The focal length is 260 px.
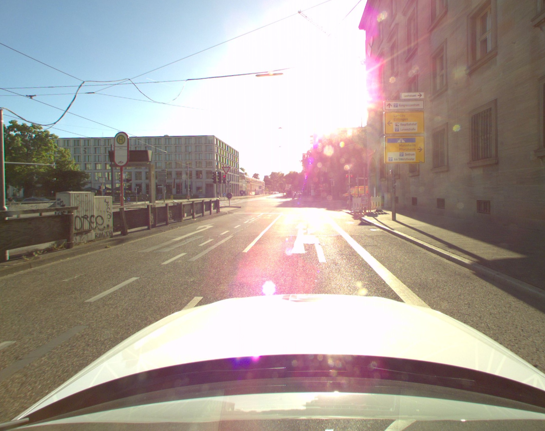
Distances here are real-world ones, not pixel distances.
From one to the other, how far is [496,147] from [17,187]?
81.2 m

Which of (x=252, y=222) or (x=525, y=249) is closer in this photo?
(x=525, y=249)

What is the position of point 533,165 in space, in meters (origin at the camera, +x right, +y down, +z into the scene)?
(8.37, -1.56, 7.51)

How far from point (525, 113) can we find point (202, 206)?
15765mm

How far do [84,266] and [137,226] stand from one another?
4.73 m

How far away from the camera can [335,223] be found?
13043 mm

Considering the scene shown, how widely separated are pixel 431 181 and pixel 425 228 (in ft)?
20.7

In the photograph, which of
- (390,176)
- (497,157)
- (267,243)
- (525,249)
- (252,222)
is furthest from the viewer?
(390,176)

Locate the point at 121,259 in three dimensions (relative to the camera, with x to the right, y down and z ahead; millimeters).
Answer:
(-3394, 954, 6543)

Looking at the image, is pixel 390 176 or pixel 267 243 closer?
pixel 267 243

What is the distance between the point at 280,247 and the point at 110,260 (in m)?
3.96

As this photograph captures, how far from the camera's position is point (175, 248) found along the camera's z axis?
766 cm

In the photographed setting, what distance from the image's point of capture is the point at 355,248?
7.08 meters

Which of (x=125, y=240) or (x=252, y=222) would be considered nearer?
(x=125, y=240)

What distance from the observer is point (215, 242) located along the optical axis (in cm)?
835

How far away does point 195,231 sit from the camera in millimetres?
10857

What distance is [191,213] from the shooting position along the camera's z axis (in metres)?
15.3

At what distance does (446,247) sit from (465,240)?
3.74ft

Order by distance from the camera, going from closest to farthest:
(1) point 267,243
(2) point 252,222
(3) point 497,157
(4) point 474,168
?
(1) point 267,243 < (3) point 497,157 < (4) point 474,168 < (2) point 252,222

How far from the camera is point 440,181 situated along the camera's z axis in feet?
43.2

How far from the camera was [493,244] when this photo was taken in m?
6.37

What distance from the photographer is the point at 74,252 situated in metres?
7.15

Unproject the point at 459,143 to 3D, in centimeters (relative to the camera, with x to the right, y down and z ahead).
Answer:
(883, -330, 1130)
